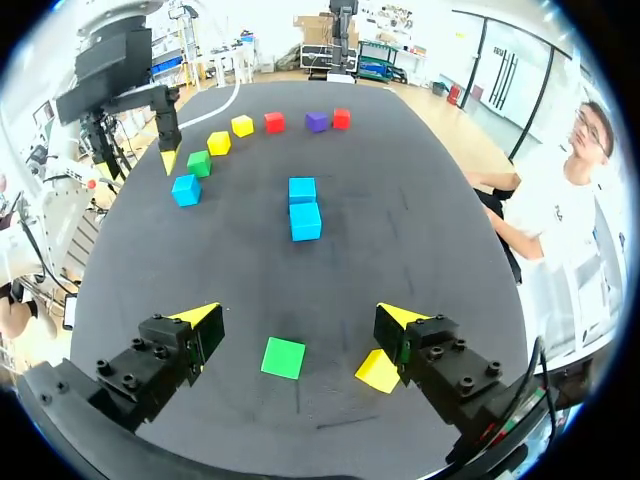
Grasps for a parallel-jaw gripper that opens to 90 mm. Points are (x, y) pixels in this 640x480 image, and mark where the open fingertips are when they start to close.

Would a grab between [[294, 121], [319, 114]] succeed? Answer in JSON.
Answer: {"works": false, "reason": "misses"}

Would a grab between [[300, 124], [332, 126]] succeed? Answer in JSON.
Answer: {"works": true}

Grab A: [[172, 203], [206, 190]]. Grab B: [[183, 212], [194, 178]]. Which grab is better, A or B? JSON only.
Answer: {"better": "A", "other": "blocked"}

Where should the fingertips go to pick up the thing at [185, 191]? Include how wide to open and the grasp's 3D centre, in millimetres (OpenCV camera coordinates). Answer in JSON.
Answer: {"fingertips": [[168, 193], [214, 190]], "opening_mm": 81, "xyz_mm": [-166, -58, 265]}

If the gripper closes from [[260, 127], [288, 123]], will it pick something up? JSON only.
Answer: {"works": true}

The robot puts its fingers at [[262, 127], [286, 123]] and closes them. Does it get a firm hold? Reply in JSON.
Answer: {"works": true}

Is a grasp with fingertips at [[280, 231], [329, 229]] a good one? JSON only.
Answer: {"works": true}

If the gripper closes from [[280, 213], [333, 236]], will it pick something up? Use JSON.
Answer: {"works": true}

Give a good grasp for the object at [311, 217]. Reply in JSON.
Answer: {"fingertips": [[281, 228], [327, 223]]}

